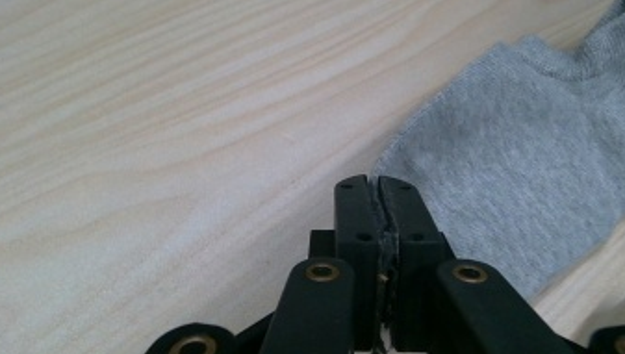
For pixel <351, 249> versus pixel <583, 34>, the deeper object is pixel <583, 34>.
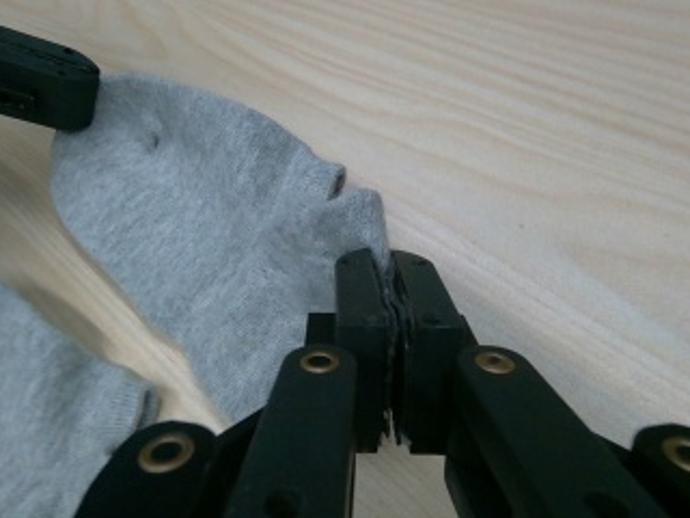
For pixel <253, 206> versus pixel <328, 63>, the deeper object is pixel <328, 63>.
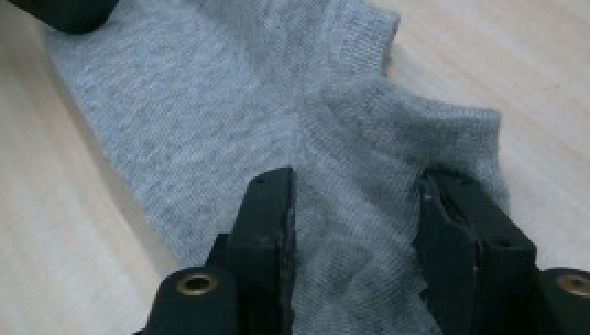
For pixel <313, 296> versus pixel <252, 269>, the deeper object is pixel <313, 296>.
